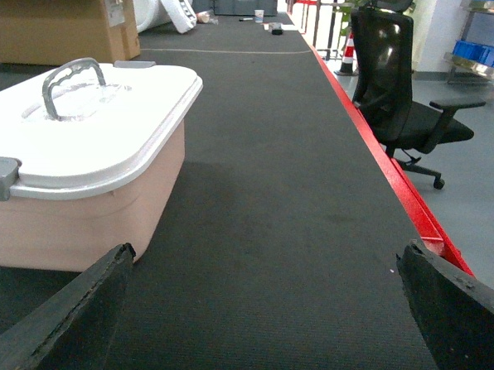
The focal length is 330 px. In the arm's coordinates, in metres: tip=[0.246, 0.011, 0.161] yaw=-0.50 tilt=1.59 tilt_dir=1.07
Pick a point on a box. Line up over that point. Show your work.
Box: pixel (71, 212)
Going straight down, the gripper lands: below the picture
Gap right in the picture ≈ -0.156 m
Gap up in the picture ≈ 0.167 m
Picture right, in the arm's axes = (cos(yaw), sin(yaw)) = (cos(-0.50), sin(-0.50)) = (0.878, -0.479)
Picture up, in the arm's axes = (-sin(yaw), cos(yaw)) = (0.479, 0.878)
Move = gap right · picture right + gap up · picture up = -0.156 · (0.878, -0.479) + 0.167 · (0.479, 0.878) = (-0.057, 0.221) m
Goal = tip + move = (0.246, 0.011) + (-0.057, 0.221) = (0.189, 0.232) m
Length of the move = √((-0.057)² + 0.221²) = 0.228 m
Lined up before moving (within 0.02 m)? 0.228 ≥ 0.02, so no
